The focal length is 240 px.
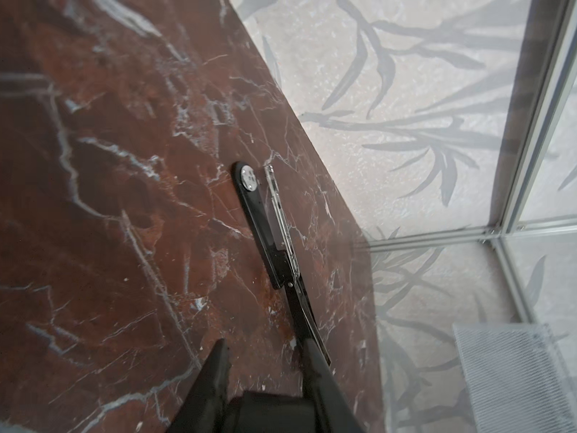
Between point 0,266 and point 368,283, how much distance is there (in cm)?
81.7

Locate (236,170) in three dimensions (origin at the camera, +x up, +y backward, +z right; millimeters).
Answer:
(48, -265, -58)

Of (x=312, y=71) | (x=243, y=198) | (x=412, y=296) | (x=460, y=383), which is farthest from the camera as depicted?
(x=412, y=296)

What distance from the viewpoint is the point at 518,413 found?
0.596 meters

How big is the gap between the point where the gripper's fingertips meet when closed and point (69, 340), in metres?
0.110

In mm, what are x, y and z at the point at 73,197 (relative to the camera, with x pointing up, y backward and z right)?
(11, -130, -125)

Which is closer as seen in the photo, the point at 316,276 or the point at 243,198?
the point at 243,198

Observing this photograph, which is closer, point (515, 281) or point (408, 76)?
point (408, 76)

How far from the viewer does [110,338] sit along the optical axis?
13.5 centimetres

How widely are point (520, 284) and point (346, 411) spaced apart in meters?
0.914

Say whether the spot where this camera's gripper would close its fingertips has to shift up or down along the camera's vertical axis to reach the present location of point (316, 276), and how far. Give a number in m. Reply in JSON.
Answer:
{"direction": "down", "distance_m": 0.048}

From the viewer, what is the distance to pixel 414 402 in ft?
2.378

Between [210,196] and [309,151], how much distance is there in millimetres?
324

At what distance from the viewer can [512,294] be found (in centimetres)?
72.2

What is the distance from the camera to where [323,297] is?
1.462 feet

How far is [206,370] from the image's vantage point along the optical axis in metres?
0.075

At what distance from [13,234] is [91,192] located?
0.042 meters

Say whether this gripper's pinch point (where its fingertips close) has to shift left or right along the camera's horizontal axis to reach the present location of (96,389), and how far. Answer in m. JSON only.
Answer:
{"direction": "left", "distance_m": 0.098}

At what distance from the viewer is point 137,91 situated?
178mm

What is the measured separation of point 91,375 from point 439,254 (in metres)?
0.959

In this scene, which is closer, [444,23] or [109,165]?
[109,165]

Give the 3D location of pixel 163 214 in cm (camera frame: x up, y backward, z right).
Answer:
(0.1, -18.1, -9.8)

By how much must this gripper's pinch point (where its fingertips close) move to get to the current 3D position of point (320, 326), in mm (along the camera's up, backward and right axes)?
(-121, -319, 61)

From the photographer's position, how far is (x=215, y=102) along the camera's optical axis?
0.856 feet

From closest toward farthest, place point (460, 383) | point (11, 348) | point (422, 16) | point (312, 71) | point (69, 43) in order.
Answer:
point (11, 348) < point (69, 43) < point (422, 16) < point (312, 71) < point (460, 383)

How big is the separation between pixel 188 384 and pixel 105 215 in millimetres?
130

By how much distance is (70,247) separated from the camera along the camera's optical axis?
0.411 ft
